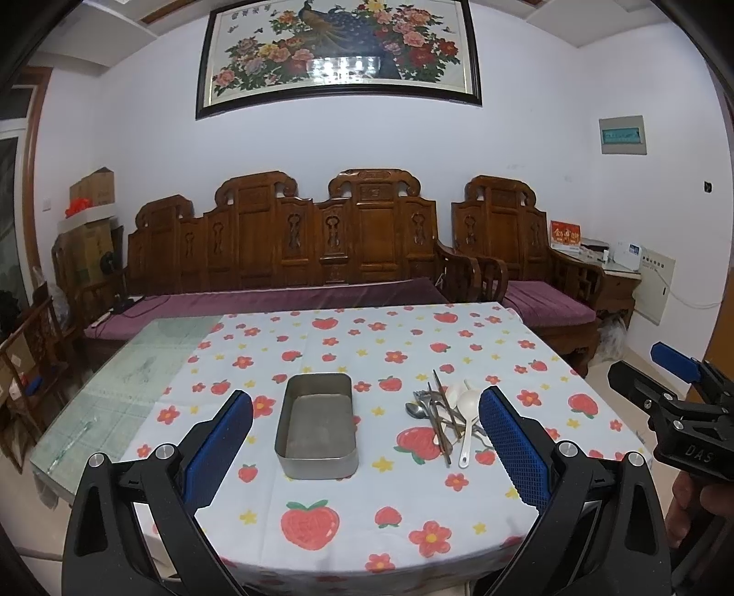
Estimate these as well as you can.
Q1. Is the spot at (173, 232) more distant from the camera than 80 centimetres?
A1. yes

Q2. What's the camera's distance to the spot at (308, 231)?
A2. about 152 centimetres

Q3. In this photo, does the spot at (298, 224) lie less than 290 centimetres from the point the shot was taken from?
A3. yes

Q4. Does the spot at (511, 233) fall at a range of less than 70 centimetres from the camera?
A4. no

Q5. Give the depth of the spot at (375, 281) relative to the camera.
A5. about 158 centimetres

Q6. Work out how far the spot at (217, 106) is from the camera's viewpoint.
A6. about 122 centimetres

